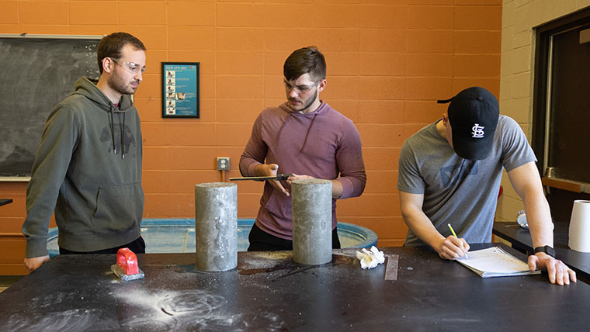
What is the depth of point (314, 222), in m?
1.591
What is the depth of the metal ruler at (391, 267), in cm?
157.0
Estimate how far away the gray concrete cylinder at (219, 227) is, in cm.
152.5
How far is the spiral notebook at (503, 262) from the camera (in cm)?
158.2
